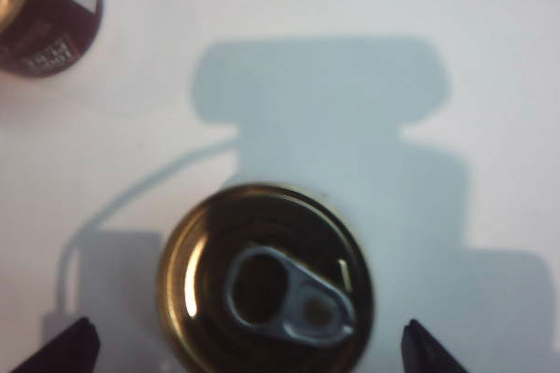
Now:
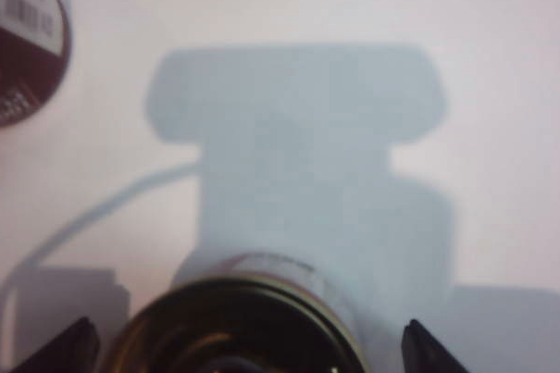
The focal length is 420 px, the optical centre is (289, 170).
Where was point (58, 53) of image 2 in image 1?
[93, 10]
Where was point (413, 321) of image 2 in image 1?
on the gripper
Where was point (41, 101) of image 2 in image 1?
[79, 53]
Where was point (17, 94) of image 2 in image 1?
[61, 45]
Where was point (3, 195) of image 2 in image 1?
[50, 132]
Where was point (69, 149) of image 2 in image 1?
[104, 93]
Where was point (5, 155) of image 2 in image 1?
[51, 98]
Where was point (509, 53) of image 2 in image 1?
[473, 1]
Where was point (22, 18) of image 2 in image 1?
out of view
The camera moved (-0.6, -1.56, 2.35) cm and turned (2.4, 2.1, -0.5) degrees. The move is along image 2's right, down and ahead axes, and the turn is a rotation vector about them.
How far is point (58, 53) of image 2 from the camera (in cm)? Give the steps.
In image 1: (93, 10)
Lens distortion: small
Without the rotation = (93, 10) rotated by (-2.4, -2.1, 0.5) degrees = (78, 25)
Parallax in y = 25 - 53 = -28 px
Pixels from centre = 25 - 170 = -145 px
Depth = (focal length * move down - pixels from centre * move ahead) / parallax = (420 * (-1.56) - (-145) * 2.35) / (-28) = (-655.2 - (-340.75)) / (-28) = -314.45 / (-28) = 11.2 cm
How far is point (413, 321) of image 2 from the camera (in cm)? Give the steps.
In image 1: it moves with the camera, so can't triangulate
Depth ~ 9.3 cm
